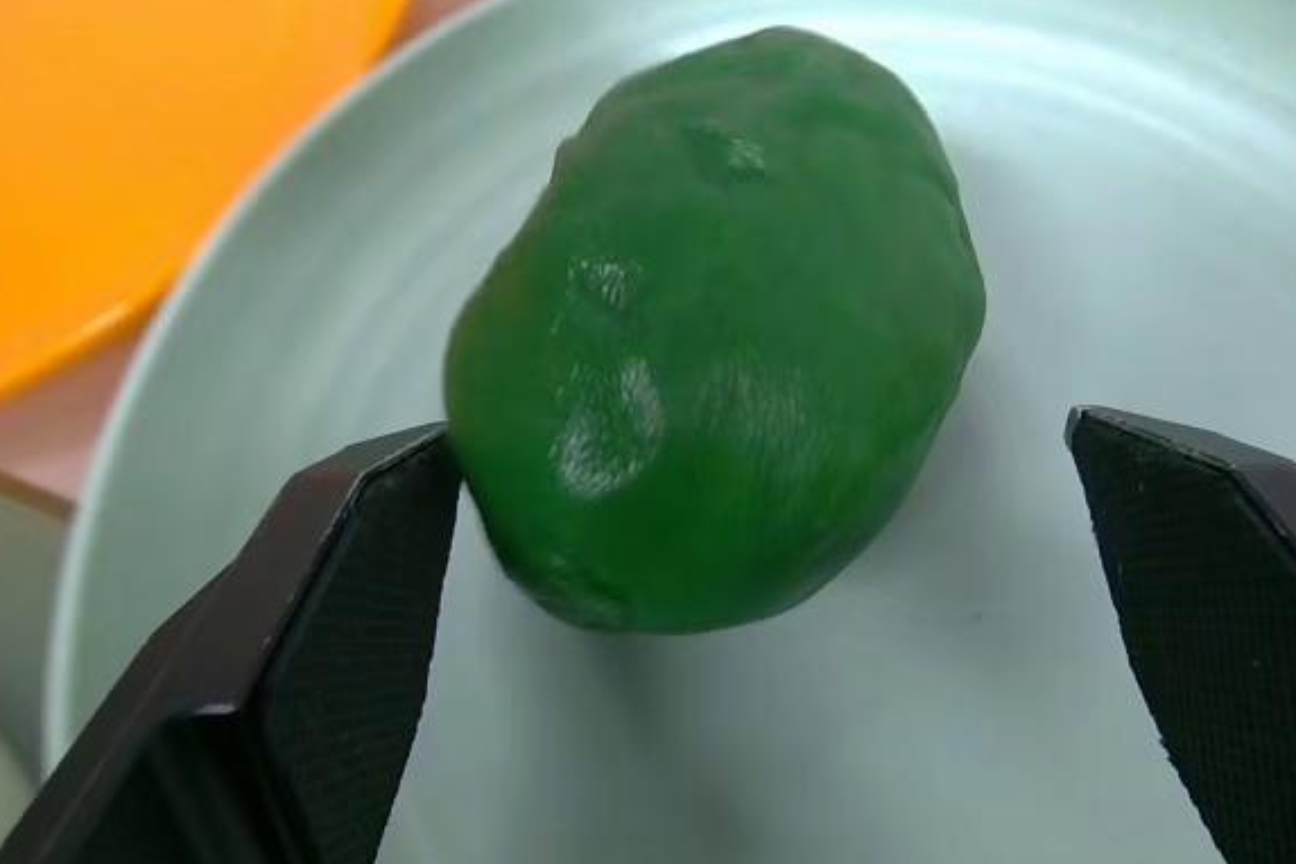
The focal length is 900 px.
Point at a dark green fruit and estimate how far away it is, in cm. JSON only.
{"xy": [715, 333], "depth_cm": 7.9}
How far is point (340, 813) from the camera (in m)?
0.068
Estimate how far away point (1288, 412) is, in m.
0.124
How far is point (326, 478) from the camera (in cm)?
7.9
